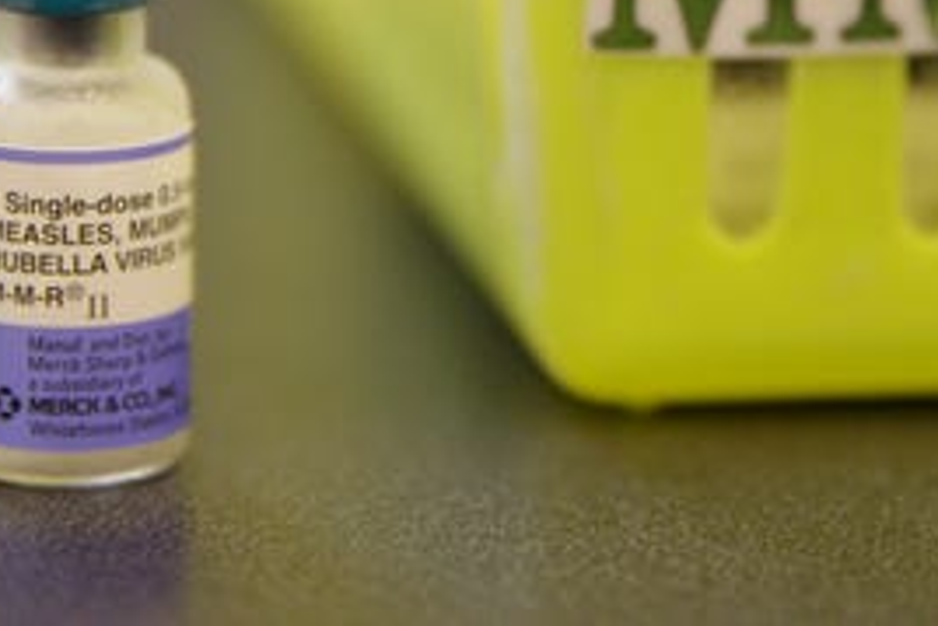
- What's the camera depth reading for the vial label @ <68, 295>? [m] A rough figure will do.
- approximately 0.31 m
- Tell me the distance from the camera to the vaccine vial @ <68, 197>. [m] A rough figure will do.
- approximately 0.31 m
